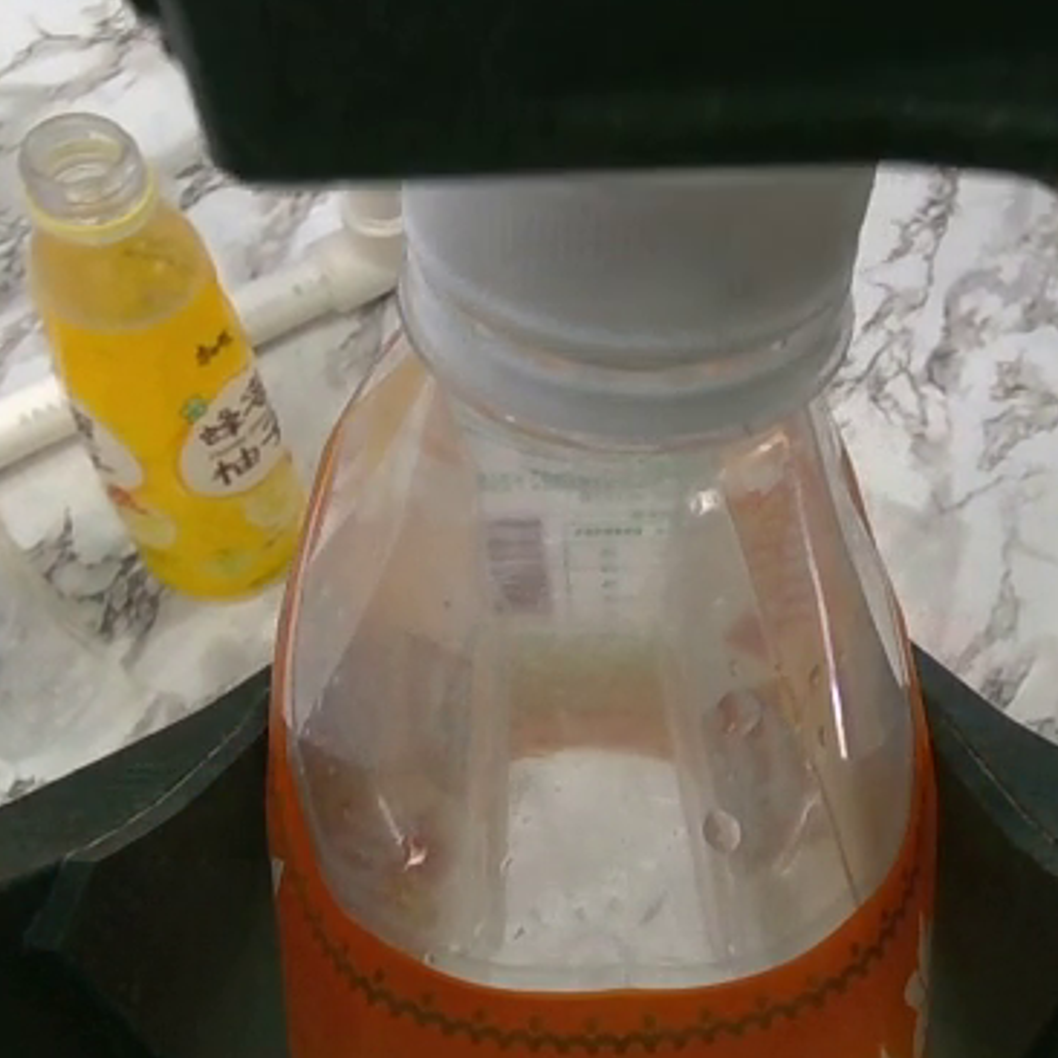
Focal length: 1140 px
which direction in depth does the yellow bottle travel to get to the cap at (614, 304): farther from the camera or closer to it? Return JSON. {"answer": "closer"}
Seen in the photo, is the yellow bottle positioned left or right of the cap at (614, 304)? Return JSON. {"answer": "left"}
Is the width of the yellow bottle over 80 mm? Return JSON. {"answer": false}
